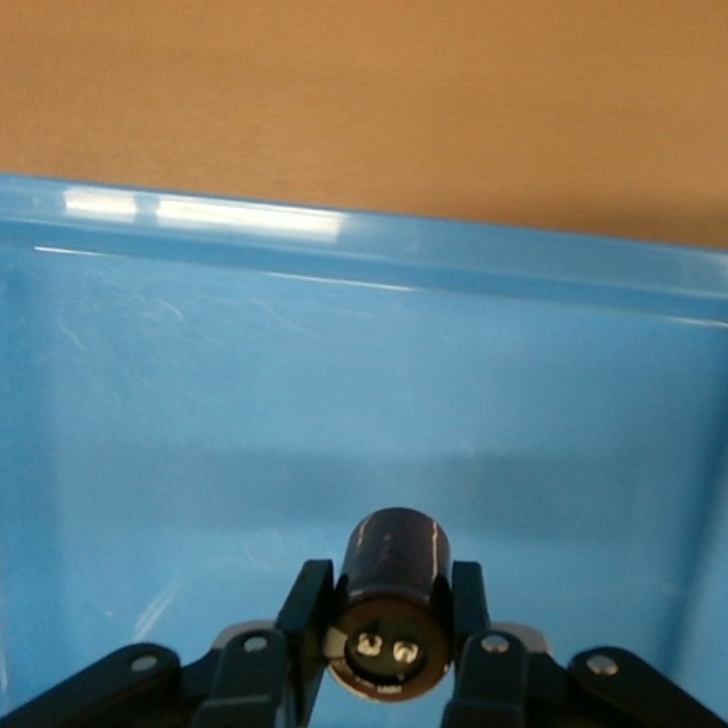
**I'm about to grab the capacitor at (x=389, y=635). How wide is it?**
It measures about 2.6 centimeters.

